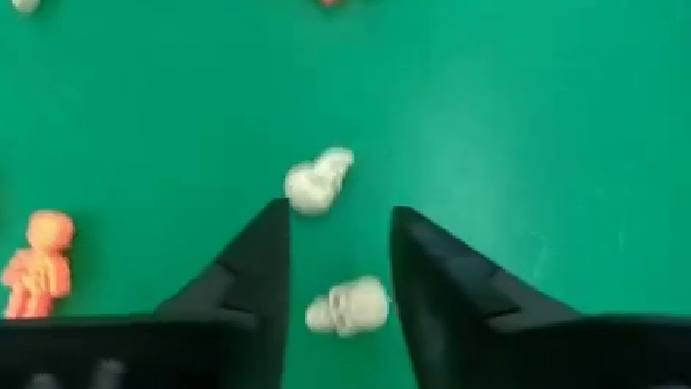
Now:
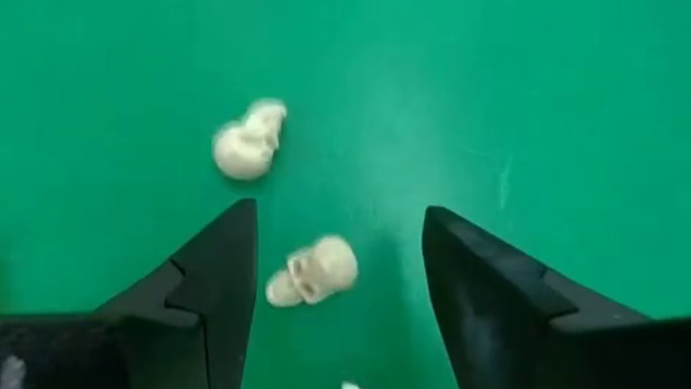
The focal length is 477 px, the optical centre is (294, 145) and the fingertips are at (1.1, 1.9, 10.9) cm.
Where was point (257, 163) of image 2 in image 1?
[320, 203]
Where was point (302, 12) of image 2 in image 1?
[385, 69]
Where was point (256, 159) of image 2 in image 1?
[319, 199]
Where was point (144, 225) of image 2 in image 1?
[215, 234]
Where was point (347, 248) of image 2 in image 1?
[383, 295]
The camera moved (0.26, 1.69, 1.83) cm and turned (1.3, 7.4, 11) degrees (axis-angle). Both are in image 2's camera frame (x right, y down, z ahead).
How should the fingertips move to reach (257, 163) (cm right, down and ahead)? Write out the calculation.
Same point in image 1: (320, 203)
Lens distortion: small
With the camera's turn undone = (320, 203) rotated by (-1.3, -7.4, -11) degrees = (270, 214)
Parallax in y = 214 - 163 = 51 px
Pixels from centre = 214 - 145 = 69 px
Depth = (focal length · move down - pixels from centre · move ahead) / parallax = (477 · 1.69 - 69 · 1.83) / 51 = (806.13 - 126.27) / 51 = 679.86 / 51 = 13.3 cm
Right of the camera = (x - centre x) · depth / focal length = (257 - 294) · 13.3 / 477 = -1.0 cm
Down from the camera = (y - centre y) · depth / focal length = (163 - 145) · 13.3 / 477 = 0.5 cm
From the fingertips = (right, down, depth) - fingertips = (-1.0, 0.5, 13.3) - (1.1, 1.9, 10.9) = (-2.1, -1.4, 2.4) cm
Is that point where the fingertips would close? no
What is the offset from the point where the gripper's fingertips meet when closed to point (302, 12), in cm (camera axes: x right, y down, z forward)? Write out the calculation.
Same point in image 1: (385, 69)
Lens distortion: small
With the camera's turn undone = (385, 69) rotated by (-1.3, -7.4, -11) degrees = (308, 71)
Parallax in y = 71 - 12 = 59 px
Pixels from centre = 71 - 145 = -74 px
Depth = (focal length · move down - pixels from centre · move ahead) / parallax = (477 · 1.69 - (-74) · 1.83) / 59 = (806.13 - (-135.42)) / 59 = 941.55 / 59 = 16.0 cm
Right of the camera = (x - centre x) · depth / focal length = (302 - 294) · 16.0 / 477 = 0.3 cm
Down from the camera = (y - centre y) · depth / focal length = (12 - 145) · 16.0 / 477 = -4.5 cm
From the fingertips = (right, down, depth) - fingertips = (0.3, -4.5, 16.0) - (1.1, 1.9, 10.9) = (-0.8, -6.4, 5.1) cm
Is that point where the fingertips would close? no
